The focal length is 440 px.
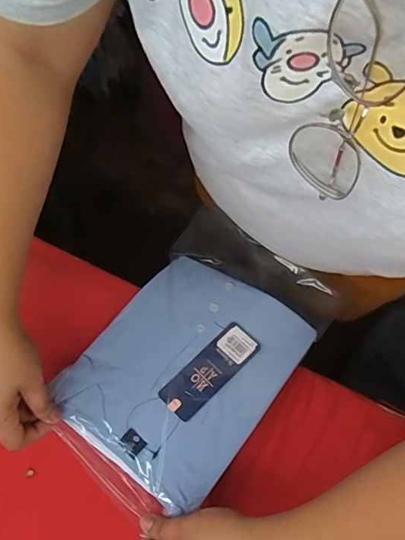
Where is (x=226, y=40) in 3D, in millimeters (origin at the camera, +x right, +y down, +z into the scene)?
(12, -119, 246)

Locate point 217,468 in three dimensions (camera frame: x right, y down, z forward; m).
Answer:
(0.015, 0.206, 0.436)

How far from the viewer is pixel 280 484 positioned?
1.558 feet

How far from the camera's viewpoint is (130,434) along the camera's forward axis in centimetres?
44.5

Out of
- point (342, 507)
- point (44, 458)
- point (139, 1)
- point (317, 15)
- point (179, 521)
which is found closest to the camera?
point (317, 15)

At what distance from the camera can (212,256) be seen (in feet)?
1.922

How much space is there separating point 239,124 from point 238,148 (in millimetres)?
26

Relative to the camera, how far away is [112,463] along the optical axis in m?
0.440

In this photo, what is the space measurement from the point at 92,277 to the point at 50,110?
0.800 ft

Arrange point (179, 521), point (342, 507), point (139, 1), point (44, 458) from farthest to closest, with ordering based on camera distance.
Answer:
point (44, 458) → point (179, 521) → point (342, 507) → point (139, 1)

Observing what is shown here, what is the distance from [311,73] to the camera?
24.0cm

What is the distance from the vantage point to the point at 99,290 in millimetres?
573

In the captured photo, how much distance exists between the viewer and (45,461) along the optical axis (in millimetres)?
490

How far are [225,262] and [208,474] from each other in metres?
0.265

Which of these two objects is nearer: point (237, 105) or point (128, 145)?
point (237, 105)

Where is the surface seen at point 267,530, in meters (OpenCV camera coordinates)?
(0.053, 0.212, 0.339)

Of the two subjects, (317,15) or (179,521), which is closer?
(317,15)

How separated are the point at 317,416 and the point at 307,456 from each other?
4.7 centimetres

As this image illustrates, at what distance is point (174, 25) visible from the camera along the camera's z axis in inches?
10.55

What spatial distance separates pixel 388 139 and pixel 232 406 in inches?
12.41

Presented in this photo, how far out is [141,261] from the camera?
1392 mm

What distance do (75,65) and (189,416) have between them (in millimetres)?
341
